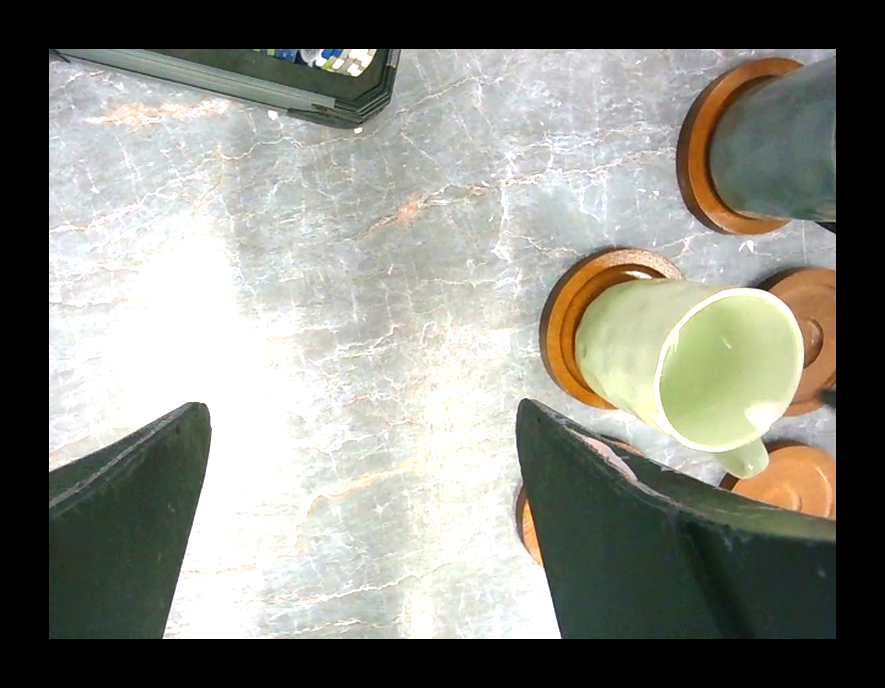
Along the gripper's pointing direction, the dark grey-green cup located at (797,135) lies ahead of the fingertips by 7.0 inches.
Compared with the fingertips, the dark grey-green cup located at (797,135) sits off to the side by 9.0 inches right.
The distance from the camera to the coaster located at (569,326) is 13.7 inches.
